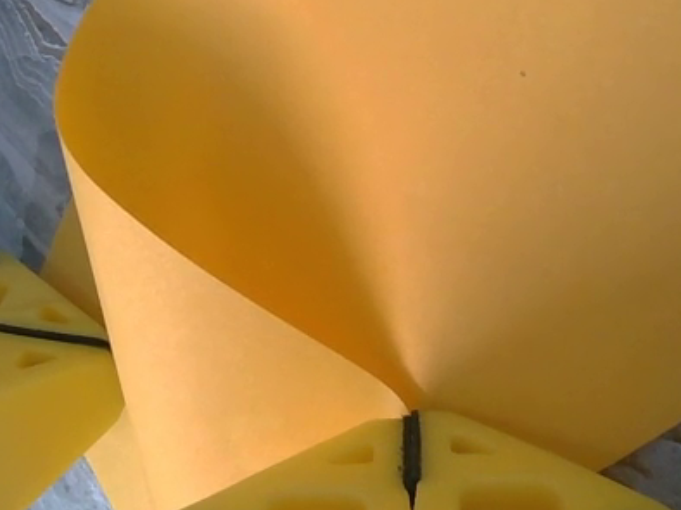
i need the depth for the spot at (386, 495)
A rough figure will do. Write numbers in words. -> Seven centimetres
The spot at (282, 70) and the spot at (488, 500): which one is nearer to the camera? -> The spot at (488, 500)
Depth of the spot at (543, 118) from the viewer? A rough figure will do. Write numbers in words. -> Seven centimetres
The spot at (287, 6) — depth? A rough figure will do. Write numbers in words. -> Nine centimetres
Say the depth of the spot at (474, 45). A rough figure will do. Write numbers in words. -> Eight centimetres
